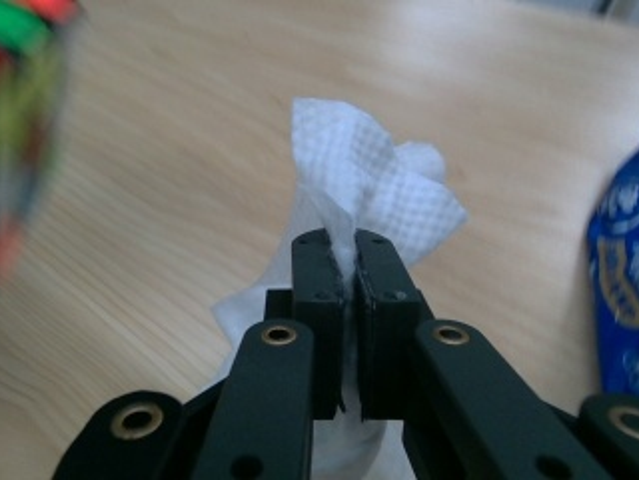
<question>Distance of pixel x=248, y=405 from the lens?
A: 0.06 metres
B: 0.03 metres</question>
<answer>A: 0.06 metres</answer>
<question>Distance of pixel x=524, y=373 from the lens?
A: 0.11 metres
B: 0.16 metres</question>
<answer>B: 0.16 metres</answer>
<question>Distance of pixel x=124, y=343 from the lens?
A: 0.17 metres
B: 0.03 metres
C: 0.05 metres
D: 0.09 metres</question>
<answer>A: 0.17 metres</answer>
